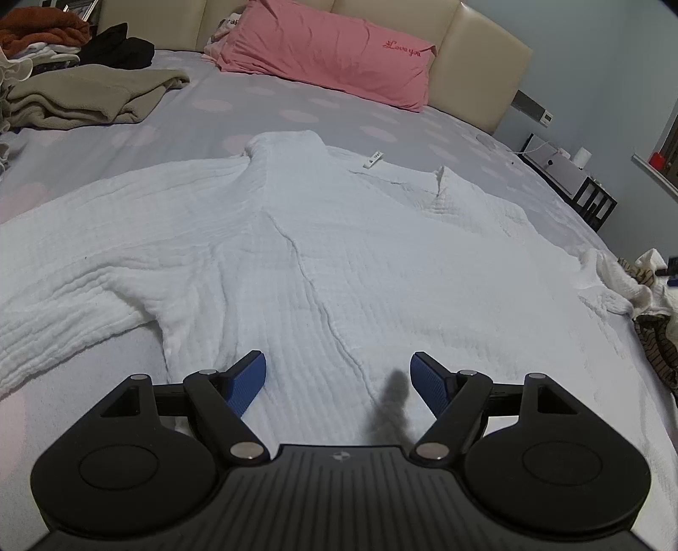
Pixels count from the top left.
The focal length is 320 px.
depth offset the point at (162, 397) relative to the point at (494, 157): -724mm
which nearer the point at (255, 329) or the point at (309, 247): the point at (255, 329)
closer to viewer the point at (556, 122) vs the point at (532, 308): the point at (532, 308)
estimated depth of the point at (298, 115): 475mm
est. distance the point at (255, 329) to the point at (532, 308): 260mm
